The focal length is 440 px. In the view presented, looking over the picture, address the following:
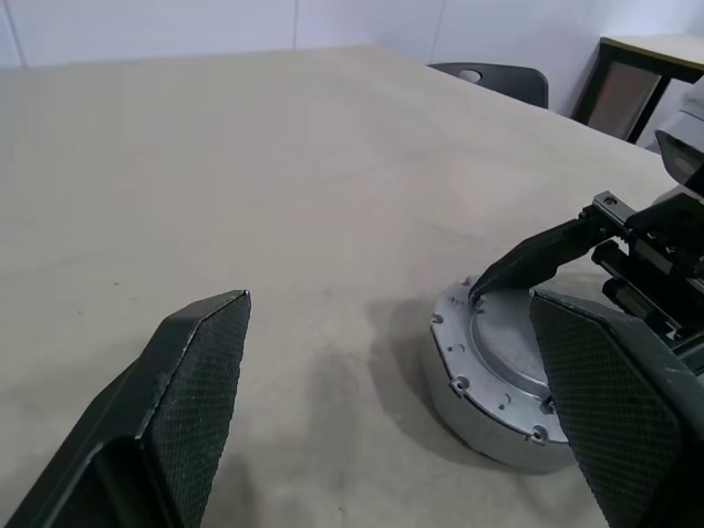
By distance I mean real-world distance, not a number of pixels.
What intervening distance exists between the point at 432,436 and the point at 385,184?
0.768ft

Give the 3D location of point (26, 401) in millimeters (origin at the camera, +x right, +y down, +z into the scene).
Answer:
(-135, 57, 179)

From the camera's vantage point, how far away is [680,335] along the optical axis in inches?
7.01

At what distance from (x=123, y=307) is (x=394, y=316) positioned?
144 mm

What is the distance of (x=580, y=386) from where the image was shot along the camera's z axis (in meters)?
0.081

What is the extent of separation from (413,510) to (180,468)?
0.417 feet

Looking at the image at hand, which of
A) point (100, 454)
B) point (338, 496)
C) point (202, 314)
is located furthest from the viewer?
point (338, 496)

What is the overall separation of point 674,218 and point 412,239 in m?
0.159

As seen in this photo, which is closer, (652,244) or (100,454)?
(100,454)

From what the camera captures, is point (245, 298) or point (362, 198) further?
point (362, 198)

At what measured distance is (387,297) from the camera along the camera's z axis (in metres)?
0.257

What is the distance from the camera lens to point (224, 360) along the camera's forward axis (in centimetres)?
8.6

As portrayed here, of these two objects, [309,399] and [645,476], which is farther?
[309,399]

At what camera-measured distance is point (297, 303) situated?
0.245 metres

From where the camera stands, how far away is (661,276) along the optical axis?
0.636 feet

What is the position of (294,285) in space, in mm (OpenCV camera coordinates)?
(-33, 13, 256)

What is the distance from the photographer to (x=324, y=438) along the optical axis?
18.3cm

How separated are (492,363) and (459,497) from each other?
54 mm

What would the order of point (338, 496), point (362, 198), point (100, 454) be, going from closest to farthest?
point (100, 454)
point (338, 496)
point (362, 198)

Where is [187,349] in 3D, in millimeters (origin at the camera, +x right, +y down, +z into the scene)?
(-26, 14, 69)

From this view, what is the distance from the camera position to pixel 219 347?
8.4cm

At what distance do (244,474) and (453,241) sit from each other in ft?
0.690

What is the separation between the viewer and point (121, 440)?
56 mm
